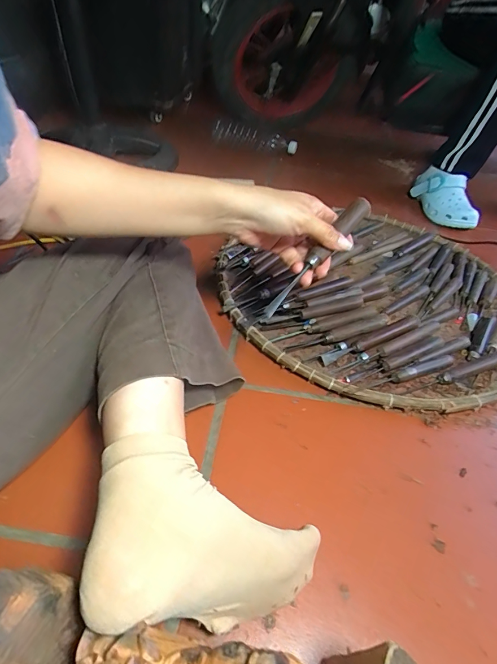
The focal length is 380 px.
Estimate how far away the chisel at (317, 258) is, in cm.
39.3
